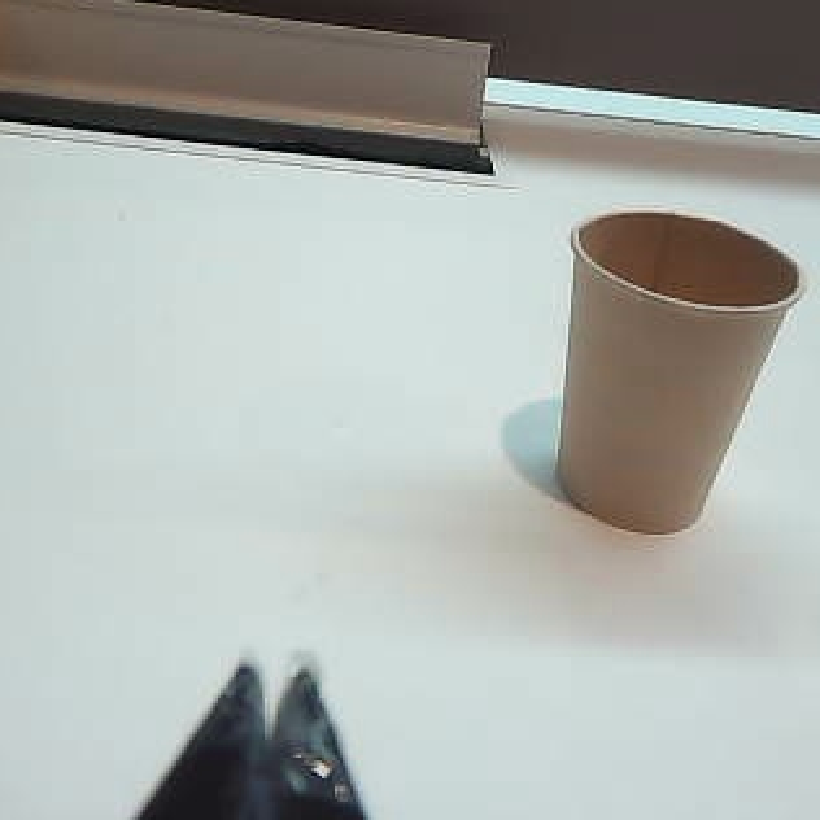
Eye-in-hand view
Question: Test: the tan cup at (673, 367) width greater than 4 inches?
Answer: no

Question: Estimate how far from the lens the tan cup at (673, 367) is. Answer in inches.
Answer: 14.3 inches

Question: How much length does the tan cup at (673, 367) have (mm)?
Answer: 109 millimeters

